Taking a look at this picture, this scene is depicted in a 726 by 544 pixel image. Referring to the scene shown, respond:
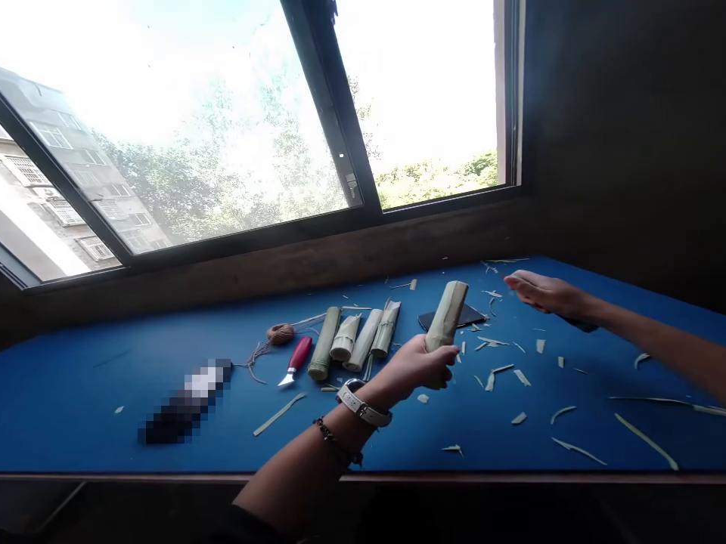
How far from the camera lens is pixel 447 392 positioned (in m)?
0.340

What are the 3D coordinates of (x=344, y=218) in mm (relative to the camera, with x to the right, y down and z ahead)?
(-63, -224, 745)

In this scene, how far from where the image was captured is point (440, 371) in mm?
271

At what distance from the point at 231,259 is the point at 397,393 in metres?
0.803

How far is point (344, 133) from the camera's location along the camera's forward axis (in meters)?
0.632

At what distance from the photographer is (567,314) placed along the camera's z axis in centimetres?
31.4

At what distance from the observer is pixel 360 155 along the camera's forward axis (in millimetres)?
658

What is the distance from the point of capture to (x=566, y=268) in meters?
0.685

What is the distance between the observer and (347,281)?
83.5cm

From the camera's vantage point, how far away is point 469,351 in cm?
41.0

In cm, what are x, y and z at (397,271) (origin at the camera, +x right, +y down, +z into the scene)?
(11.2, -0.1, 81.4)

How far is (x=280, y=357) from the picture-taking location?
0.482 m

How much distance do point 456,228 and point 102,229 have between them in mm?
1237

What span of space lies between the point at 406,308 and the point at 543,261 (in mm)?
455

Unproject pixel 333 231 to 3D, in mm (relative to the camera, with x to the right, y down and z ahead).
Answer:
(-98, -175, 758)

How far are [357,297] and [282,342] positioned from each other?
0.265 m

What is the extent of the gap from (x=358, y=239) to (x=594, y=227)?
0.653 m
